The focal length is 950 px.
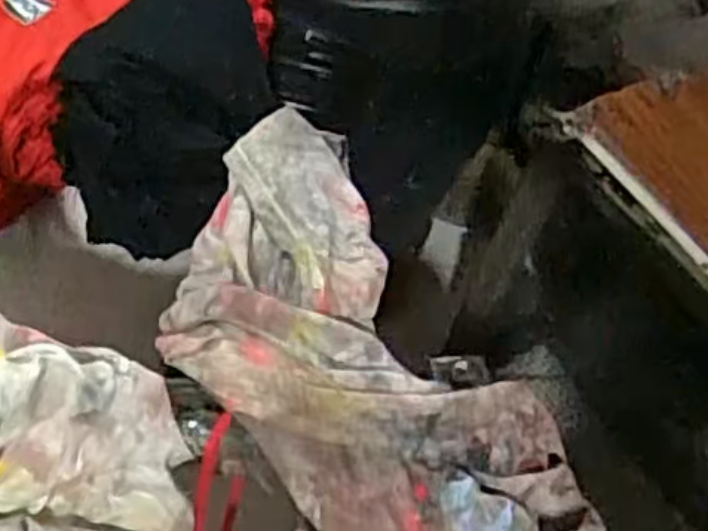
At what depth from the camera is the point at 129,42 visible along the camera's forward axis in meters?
0.84

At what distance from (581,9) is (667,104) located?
10.17 inches

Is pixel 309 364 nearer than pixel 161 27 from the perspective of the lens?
Yes

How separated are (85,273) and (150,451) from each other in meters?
0.39

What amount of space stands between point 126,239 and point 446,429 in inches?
17.30

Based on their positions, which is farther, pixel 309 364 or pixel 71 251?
pixel 71 251

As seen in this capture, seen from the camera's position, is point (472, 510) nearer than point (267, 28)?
Yes

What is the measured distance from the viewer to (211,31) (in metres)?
0.92

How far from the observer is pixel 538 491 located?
54.7cm

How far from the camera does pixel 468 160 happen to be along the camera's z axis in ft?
4.98

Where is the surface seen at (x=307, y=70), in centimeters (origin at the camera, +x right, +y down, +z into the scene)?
(-5.6, -23.7, 114.0)

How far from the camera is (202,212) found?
863 millimetres

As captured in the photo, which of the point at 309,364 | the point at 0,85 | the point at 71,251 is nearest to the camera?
the point at 309,364

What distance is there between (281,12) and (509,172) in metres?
0.67

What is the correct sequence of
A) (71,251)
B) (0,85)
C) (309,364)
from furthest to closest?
(71,251) → (0,85) → (309,364)

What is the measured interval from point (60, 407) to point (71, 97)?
350mm

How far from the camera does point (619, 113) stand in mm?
1063

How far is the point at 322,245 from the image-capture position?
537 millimetres

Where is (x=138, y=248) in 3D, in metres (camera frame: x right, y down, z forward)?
(-0.202, -0.016, 0.878)

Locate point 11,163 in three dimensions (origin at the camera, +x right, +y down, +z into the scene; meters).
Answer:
(-0.292, -0.085, 0.781)

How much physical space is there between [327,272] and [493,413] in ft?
0.39

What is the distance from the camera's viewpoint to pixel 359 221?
1.872ft

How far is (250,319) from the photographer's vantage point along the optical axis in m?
0.52
